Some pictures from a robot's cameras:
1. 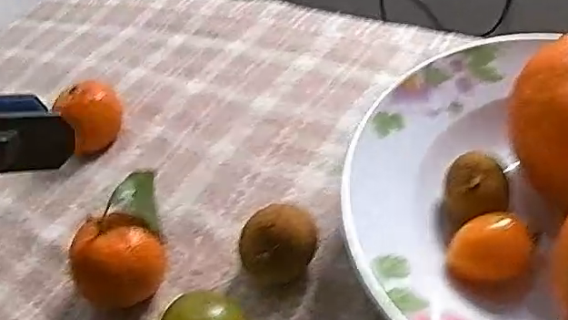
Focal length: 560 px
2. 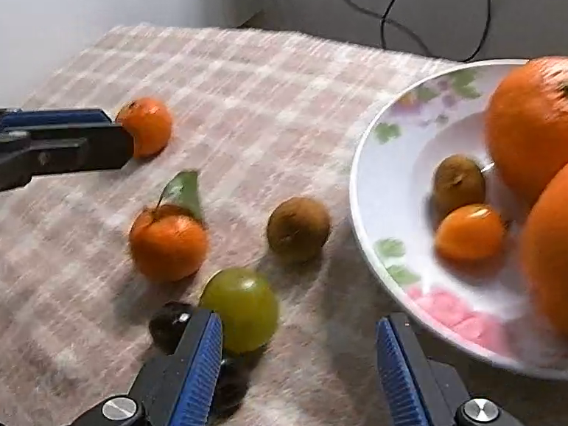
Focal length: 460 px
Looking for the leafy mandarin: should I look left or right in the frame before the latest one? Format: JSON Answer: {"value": "left"}
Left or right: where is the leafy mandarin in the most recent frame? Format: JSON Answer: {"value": "left"}
